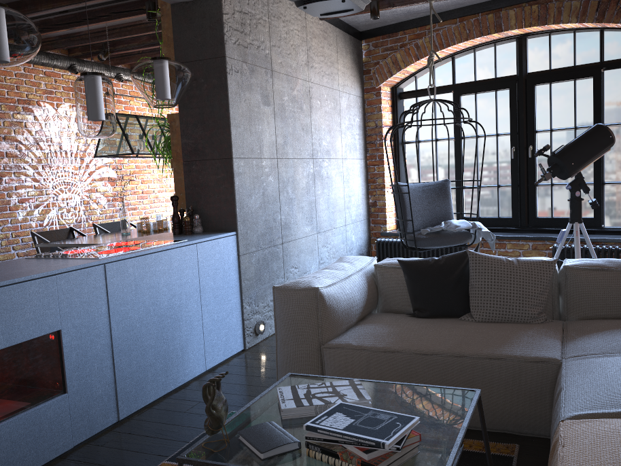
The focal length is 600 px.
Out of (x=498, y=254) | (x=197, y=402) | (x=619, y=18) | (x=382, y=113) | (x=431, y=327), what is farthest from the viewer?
(x=382, y=113)

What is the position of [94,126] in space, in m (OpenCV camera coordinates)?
(-1.12, -0.55, 3.14)

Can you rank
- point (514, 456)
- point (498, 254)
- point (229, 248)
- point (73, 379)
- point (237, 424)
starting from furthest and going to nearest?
point (498, 254)
point (229, 248)
point (73, 379)
point (514, 456)
point (237, 424)

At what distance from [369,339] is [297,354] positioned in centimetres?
37

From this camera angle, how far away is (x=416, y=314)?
130 inches

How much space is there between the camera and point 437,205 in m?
4.90

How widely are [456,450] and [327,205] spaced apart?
4083 millimetres

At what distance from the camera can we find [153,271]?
3315 millimetres

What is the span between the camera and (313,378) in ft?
7.72

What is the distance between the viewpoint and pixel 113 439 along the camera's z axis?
9.42 ft

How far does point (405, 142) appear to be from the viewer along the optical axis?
6.75 metres

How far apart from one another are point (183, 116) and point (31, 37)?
5.31ft

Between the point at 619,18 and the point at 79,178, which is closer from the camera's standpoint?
the point at 619,18

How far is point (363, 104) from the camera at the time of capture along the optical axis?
667cm

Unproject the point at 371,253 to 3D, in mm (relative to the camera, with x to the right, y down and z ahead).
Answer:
(695, 229, 6879)

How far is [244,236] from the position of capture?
4225mm

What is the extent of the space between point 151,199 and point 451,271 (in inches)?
221

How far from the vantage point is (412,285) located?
3.33 m

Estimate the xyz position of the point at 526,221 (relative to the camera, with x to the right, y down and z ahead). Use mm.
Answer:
(2128, -117, 5929)

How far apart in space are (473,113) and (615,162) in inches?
384

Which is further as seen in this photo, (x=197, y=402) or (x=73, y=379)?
(x=197, y=402)

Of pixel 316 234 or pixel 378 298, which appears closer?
pixel 378 298

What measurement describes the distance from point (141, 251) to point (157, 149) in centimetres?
161
